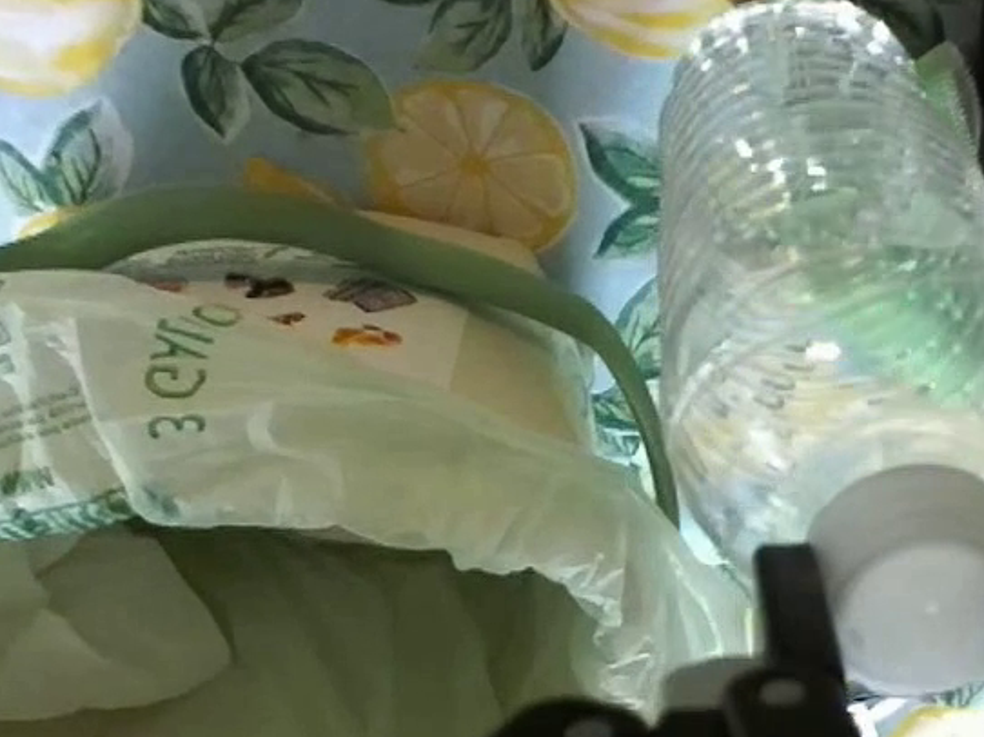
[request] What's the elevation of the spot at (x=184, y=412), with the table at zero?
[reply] 20.6 centimeters
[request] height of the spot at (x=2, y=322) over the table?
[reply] 19.4 centimeters
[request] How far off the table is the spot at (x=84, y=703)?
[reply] 13.3 centimeters
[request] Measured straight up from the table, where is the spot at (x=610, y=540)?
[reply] 20.4 centimeters
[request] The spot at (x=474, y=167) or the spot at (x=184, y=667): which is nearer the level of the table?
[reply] the spot at (x=474, y=167)
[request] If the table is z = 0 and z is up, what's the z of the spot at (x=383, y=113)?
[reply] 0.0 centimeters
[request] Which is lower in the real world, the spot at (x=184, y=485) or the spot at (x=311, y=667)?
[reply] the spot at (x=311, y=667)
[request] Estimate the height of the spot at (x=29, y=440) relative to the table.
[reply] 20.5 centimeters
